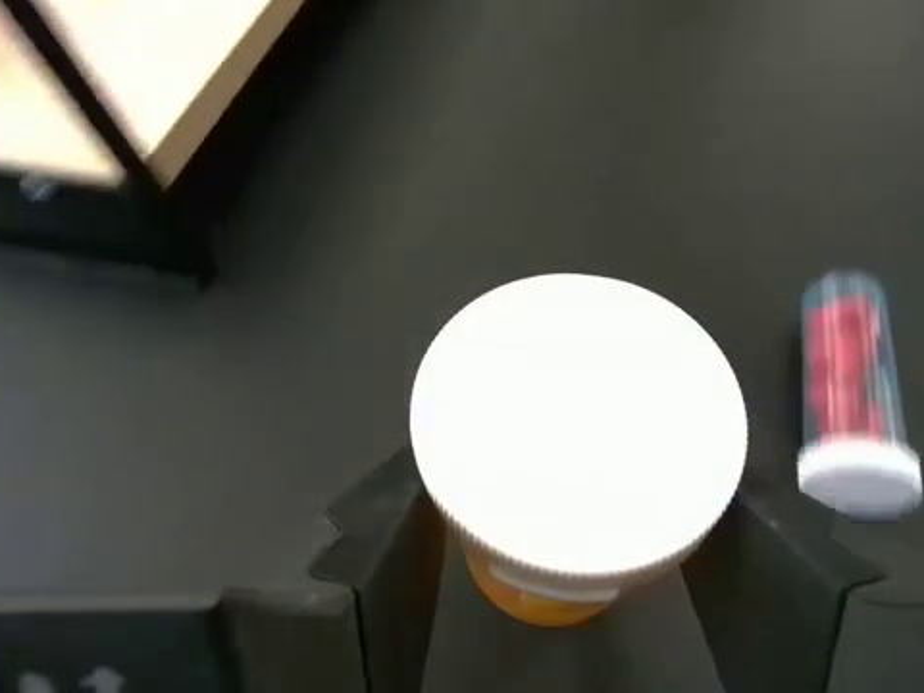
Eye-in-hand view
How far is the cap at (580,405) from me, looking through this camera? The depth is 0.083m.
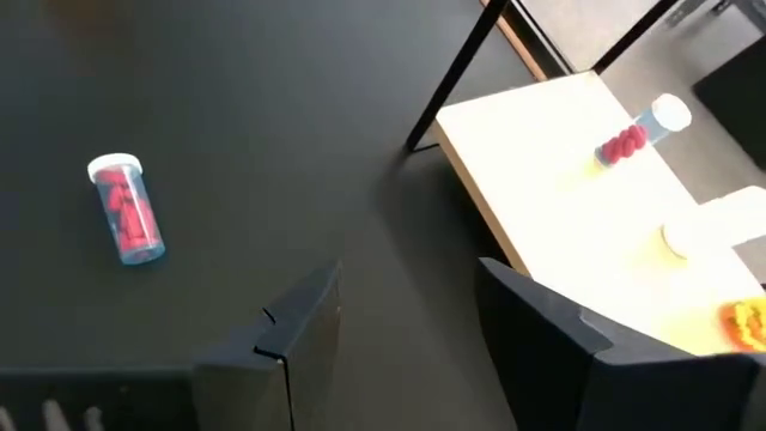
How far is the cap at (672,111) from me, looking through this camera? The depth is 0.271m.
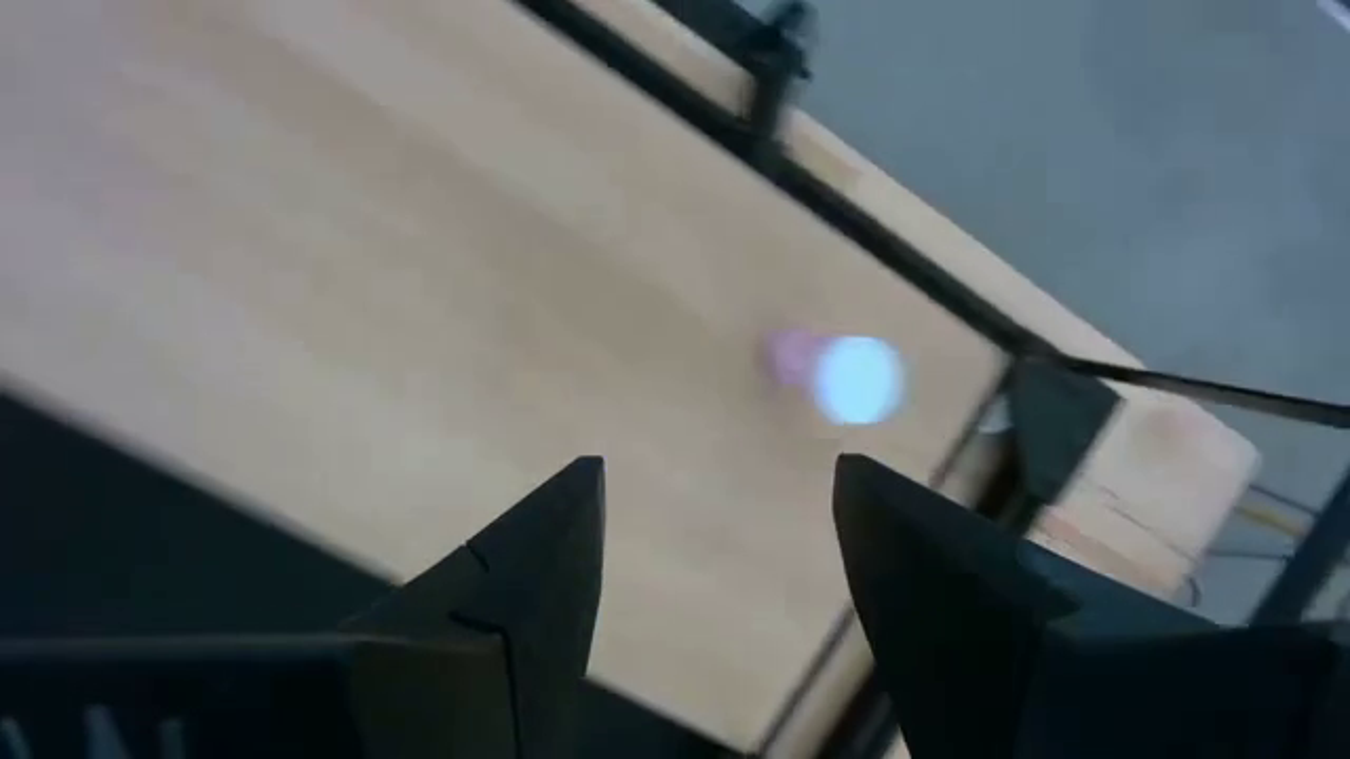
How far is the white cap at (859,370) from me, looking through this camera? The depth is 0.205m.
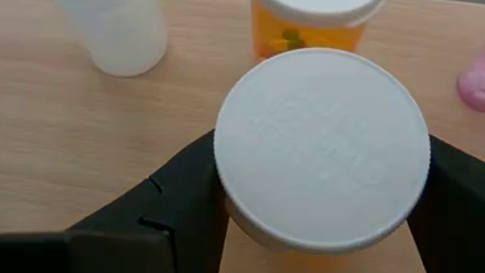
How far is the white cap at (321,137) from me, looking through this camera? The depth is 0.087m.
